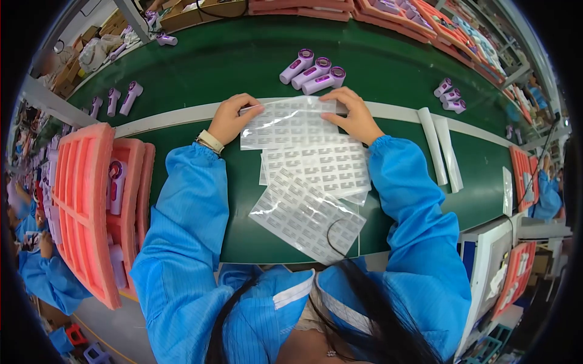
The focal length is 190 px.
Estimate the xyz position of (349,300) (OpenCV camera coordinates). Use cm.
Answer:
(6.9, 13.8, 18.6)

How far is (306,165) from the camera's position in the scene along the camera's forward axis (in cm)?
35.3

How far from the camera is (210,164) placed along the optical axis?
11.99 inches

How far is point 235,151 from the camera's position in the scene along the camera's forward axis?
349 millimetres

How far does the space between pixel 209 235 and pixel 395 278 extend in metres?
0.300

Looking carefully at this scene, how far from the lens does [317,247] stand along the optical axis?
1.095 feet

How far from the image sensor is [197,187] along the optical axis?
0.275m

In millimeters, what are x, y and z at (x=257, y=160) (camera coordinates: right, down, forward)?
(-66, -48, 351)

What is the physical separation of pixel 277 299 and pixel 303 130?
30.0cm

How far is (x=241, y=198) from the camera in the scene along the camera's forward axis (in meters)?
0.342

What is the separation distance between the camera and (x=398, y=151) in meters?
0.289

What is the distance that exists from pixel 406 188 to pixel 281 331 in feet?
0.962

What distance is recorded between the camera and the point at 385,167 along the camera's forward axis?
29.2cm

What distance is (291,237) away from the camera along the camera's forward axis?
1.098 feet

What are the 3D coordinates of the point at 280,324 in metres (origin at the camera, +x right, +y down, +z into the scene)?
(-0.012, 0.144, 0.154)

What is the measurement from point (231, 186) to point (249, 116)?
0.447ft
